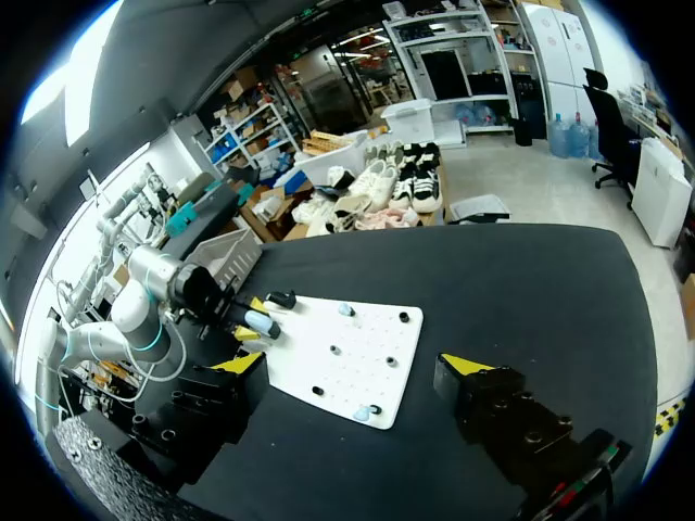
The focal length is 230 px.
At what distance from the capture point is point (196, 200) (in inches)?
107.12

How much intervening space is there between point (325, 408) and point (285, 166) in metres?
3.65

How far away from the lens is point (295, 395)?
0.889 feet

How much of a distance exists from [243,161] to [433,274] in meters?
4.61

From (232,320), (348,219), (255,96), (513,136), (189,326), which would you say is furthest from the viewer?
(255,96)

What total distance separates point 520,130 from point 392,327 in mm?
2850

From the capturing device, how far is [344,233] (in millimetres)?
484

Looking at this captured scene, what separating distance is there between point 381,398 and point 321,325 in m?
0.15

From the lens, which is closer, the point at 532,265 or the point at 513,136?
the point at 532,265

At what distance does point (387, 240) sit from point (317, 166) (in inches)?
37.44

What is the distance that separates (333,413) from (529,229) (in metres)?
0.40

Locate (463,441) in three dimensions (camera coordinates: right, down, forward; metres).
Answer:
(0.114, 0.174, 0.167)

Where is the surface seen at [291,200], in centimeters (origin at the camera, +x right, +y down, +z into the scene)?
(-54.6, -64.9, 193.5)

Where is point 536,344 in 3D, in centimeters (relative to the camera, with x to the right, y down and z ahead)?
(21.4, 8.4, 19.3)

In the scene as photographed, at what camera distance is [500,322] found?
0.23m

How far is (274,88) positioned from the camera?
2.34 metres

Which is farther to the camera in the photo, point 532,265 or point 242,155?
point 242,155

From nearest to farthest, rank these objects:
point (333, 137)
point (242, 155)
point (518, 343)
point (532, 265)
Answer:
point (518, 343)
point (532, 265)
point (333, 137)
point (242, 155)

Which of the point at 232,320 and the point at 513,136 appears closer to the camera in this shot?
the point at 232,320

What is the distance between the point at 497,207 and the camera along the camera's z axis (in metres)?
1.29

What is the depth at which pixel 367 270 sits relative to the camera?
384mm

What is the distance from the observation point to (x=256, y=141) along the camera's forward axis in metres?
3.22

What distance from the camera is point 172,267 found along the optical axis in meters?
0.33
